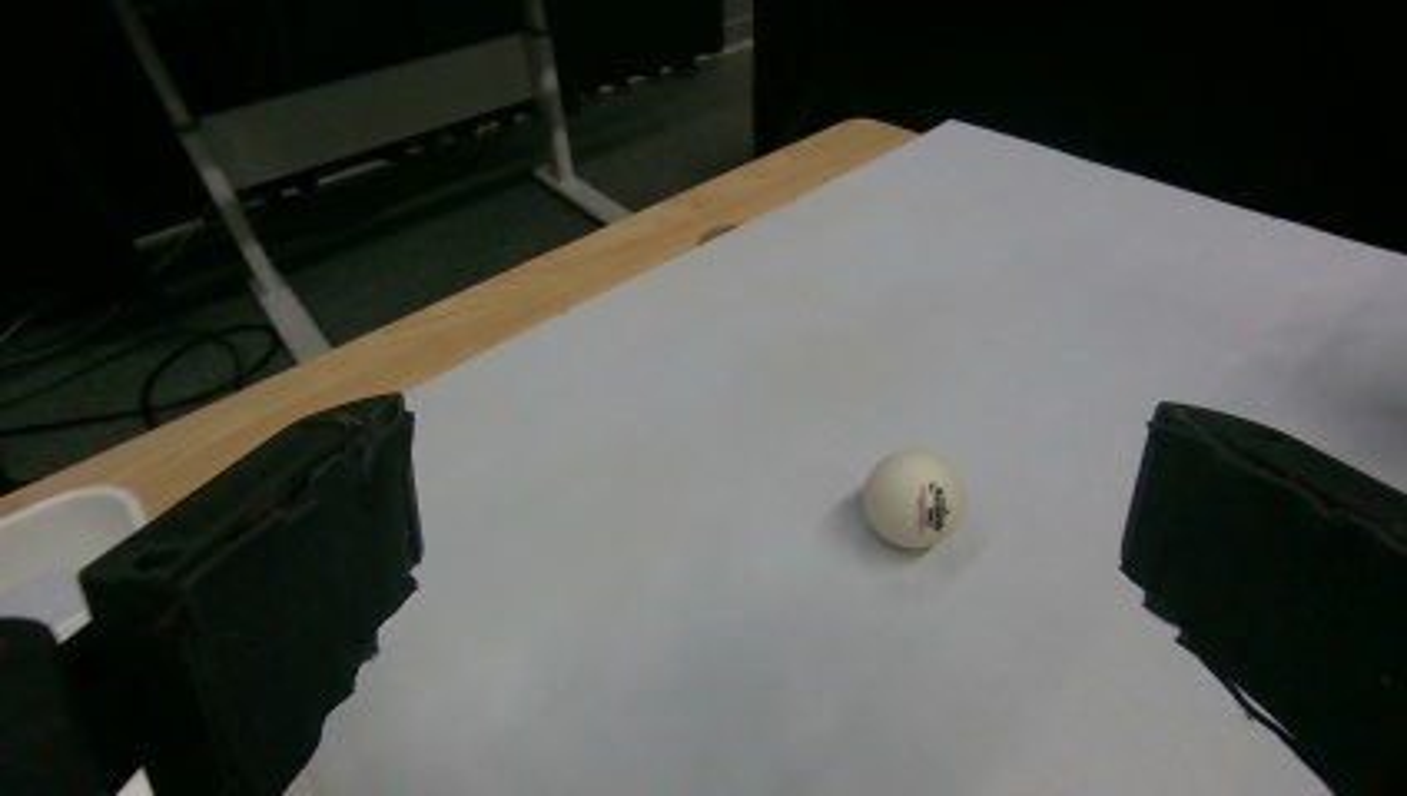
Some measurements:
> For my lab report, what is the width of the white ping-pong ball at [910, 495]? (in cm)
approximately 3.6 cm
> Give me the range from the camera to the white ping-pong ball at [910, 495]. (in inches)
approximately 10.9 in
